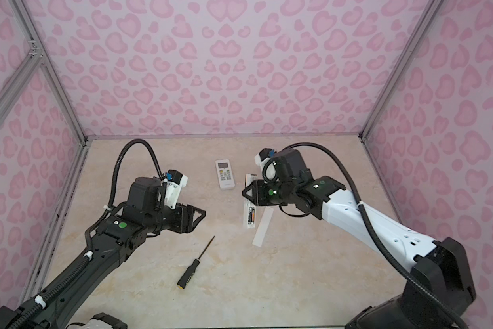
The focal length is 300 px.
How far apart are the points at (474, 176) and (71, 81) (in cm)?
126.2
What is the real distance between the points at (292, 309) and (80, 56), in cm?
101.0
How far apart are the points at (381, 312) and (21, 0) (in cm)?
116.4
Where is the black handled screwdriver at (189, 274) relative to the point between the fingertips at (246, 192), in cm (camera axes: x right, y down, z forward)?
-16.4, 23.6, 0.8
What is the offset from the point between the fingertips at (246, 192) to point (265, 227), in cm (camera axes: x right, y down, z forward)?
7.6, 12.5, 12.1
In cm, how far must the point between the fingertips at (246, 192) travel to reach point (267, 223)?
19.1
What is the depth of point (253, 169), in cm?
112.7
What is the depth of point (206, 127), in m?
1.230
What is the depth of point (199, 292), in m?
0.841
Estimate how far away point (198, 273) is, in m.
0.876
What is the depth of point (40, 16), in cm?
88.0
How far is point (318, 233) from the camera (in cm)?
95.4
